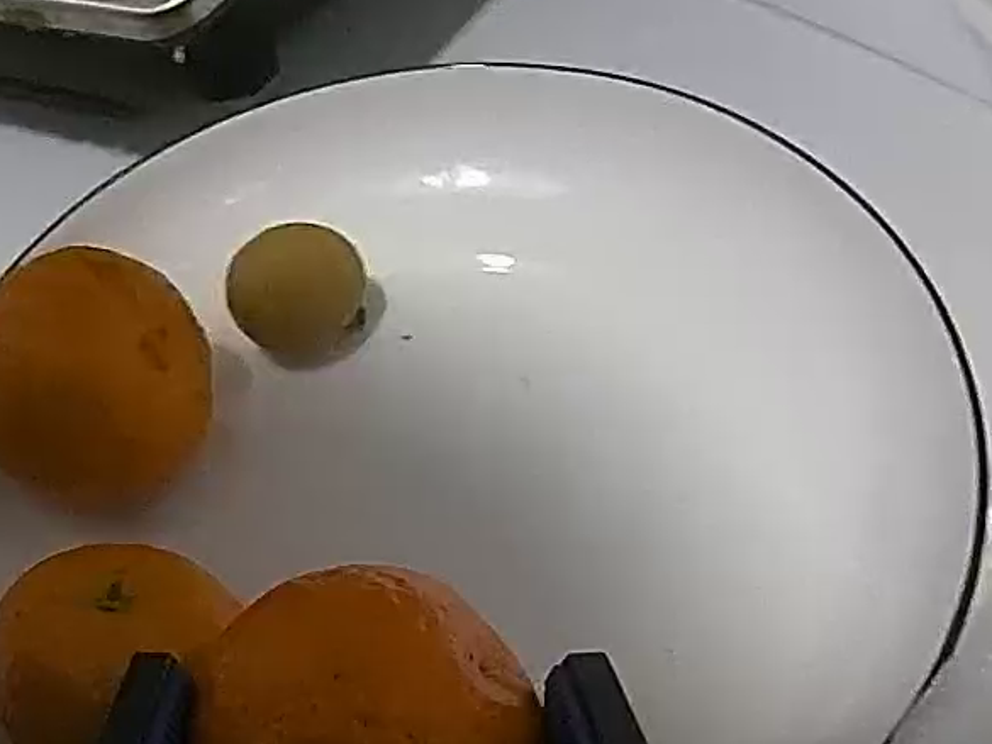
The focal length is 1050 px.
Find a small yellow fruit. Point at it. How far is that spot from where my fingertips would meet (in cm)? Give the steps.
Where the fingertips would meet: at (374, 691), depth ≈ 12.9 cm
Small yellow fruit: at (292, 287), depth ≈ 18.6 cm
Forward = object depth - fingertip depth = 18.6 - 12.9 = 5.7 cm
Right of the fingertips ≈ -1.4 cm
Down from the fingertips ≈ -5.7 cm
Total distance = √(forward² + right² + down²) = √(5.7² + (-1.4)² + (-5.7)²) = 8.2 cm
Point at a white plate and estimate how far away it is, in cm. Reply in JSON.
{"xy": [658, 394], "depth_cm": 18.1}
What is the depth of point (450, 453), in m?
0.18
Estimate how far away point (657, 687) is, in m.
0.15
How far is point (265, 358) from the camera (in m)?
0.20
